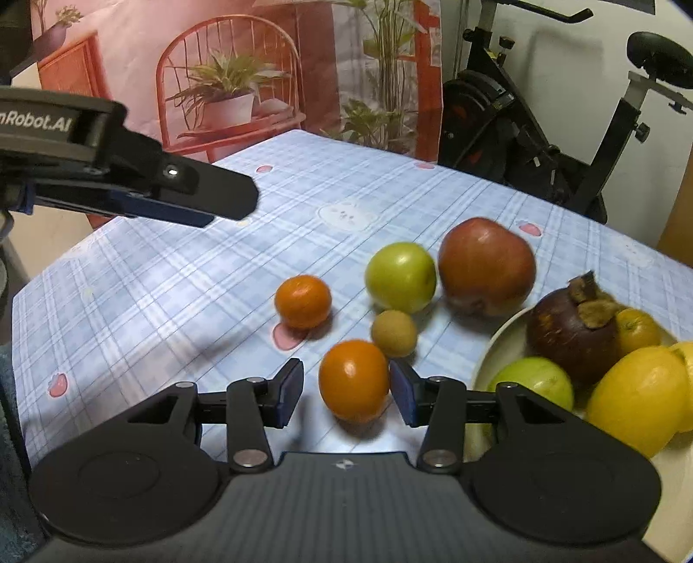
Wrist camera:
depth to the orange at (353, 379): 13 centimeters
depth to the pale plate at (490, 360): 16 centimeters
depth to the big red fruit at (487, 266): 18 centimeters
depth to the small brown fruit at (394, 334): 18 centimeters
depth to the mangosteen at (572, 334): 13 centimeters
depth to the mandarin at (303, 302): 19 centimeters
